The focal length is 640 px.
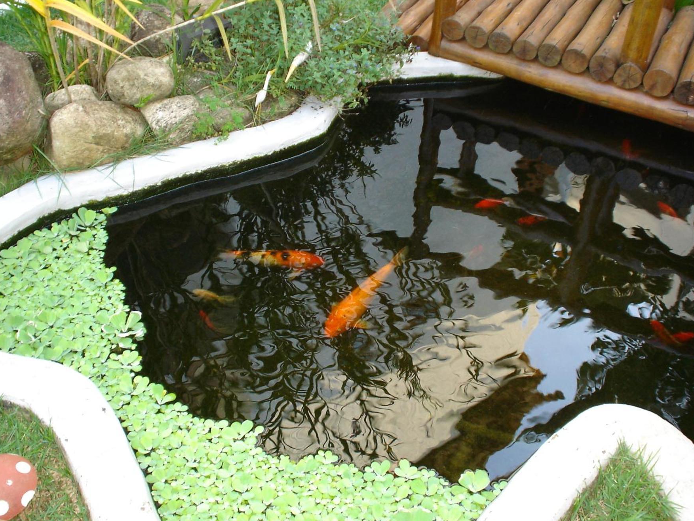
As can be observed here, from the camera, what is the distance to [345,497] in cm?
244

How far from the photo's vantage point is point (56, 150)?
12.1 ft

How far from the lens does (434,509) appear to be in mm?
2392

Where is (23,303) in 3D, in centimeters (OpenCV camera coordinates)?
(-161, 22, 315)

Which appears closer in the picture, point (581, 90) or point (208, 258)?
point (208, 258)

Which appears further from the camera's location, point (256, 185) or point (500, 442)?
point (256, 185)

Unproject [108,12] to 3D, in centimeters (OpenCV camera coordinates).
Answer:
(-154, -160, 407)

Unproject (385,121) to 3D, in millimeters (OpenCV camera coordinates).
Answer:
(288, -1060, 4840)

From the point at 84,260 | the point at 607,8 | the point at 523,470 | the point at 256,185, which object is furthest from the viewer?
the point at 607,8

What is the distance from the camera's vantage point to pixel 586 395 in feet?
9.78

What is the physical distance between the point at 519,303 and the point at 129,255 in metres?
2.18

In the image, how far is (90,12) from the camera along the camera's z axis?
3743mm

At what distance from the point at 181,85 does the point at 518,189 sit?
2.34 metres

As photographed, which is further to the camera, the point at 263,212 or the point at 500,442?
the point at 263,212

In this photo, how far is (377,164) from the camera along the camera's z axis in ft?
14.4

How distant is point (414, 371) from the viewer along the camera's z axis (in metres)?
3.01

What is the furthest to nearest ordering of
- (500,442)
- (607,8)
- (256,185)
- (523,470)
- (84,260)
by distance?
(607,8)
(256,185)
(84,260)
(500,442)
(523,470)

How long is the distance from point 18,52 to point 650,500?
384cm

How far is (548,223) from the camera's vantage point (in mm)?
3936

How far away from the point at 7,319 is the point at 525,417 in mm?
2477

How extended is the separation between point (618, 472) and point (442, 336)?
42.4 inches

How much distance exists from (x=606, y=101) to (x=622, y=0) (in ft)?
4.13

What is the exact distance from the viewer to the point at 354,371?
3.00 m
